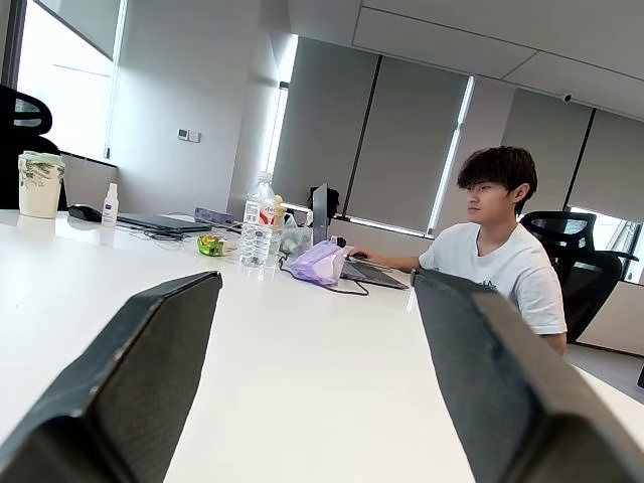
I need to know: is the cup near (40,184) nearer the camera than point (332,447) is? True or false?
false
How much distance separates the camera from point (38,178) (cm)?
From where the picture was taken, point (38,178) is about 69.7 cm away.
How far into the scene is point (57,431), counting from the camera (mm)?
In this image, the depth of point (57,431) is roughly 46 mm.
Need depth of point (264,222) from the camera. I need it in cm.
The estimated depth of point (264,222) from the camera is 68.7 cm.
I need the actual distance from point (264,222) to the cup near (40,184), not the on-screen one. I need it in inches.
The real-world distance between point (264,222) and the cup near (40,184) is approximately 20.8 in.
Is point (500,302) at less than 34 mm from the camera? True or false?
false
